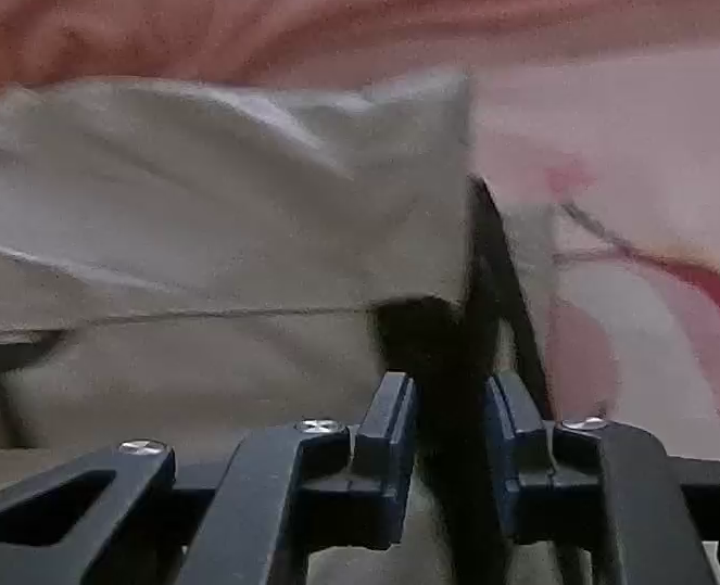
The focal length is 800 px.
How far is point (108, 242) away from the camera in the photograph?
254 millimetres

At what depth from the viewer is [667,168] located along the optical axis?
327mm

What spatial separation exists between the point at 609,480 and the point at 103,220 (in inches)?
8.59

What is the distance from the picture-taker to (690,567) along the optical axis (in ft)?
0.214

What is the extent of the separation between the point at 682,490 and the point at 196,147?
22.6cm

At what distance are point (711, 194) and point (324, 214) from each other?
167mm

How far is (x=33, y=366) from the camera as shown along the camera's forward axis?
0.712ft

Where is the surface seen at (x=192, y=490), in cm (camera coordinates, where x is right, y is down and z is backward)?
(-1.9, 2.2, -8.7)

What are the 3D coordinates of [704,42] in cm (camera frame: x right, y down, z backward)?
(20.3, -14.6, -43.3)

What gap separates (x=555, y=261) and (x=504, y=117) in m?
0.136

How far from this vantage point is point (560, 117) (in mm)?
388

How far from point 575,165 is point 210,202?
0.563 feet

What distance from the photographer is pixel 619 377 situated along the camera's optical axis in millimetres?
235

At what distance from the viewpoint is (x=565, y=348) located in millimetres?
252

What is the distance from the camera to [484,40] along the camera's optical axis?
524 millimetres

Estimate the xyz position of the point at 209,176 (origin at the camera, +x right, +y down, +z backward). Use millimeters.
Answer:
(-51, -38, -266)

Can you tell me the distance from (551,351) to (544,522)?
0.162 m

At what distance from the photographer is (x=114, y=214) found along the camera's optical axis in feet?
0.873
